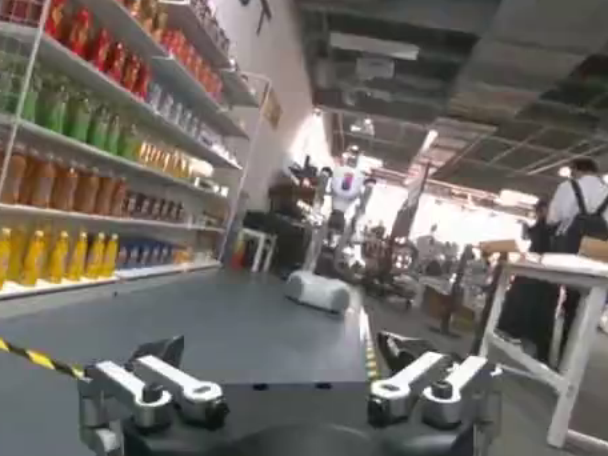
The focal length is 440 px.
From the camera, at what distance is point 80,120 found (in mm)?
1697

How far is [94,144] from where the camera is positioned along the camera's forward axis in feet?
6.083

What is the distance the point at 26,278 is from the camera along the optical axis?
173.6cm

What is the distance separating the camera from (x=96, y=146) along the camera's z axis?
1870 millimetres

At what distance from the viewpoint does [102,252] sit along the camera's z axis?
2168 mm

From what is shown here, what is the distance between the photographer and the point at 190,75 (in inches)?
97.53

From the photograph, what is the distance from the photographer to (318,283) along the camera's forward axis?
415.4 centimetres
